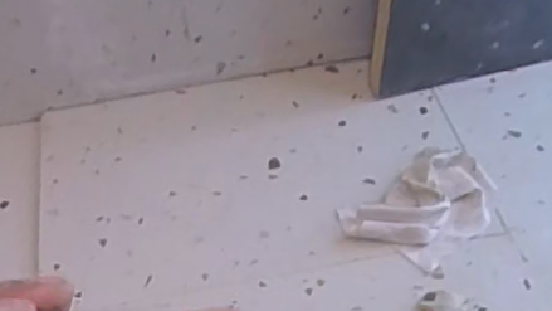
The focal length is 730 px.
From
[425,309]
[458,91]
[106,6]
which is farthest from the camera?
[458,91]

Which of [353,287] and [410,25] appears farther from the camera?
[410,25]

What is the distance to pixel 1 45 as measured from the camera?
1011 mm

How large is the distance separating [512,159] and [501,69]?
0.598ft

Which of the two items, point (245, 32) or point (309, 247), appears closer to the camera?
point (309, 247)

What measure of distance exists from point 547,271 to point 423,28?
1.208ft

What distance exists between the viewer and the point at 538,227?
95.1 centimetres

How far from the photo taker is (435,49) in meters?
1.064

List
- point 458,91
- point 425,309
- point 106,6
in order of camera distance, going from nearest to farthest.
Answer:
point 425,309 → point 106,6 → point 458,91

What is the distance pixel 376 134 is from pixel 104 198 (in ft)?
1.294

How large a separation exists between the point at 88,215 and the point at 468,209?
19.78 inches

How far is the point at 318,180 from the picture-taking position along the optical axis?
1005 millimetres

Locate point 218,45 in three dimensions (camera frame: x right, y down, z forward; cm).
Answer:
(-8.7, -16.5, 110.0)

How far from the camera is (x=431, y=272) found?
905mm

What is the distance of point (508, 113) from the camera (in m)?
1.089

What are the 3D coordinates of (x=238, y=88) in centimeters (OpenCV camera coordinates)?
(-5.9, -10.4, 113.8)

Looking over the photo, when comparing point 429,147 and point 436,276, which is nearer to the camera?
point 436,276

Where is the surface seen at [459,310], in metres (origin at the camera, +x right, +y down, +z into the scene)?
(0.212, 0.179, 0.848)

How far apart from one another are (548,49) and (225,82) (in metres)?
0.506

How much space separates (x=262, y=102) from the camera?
3.670ft

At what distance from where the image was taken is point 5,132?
1091 millimetres

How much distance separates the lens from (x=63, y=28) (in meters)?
1.016

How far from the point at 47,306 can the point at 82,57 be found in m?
0.846
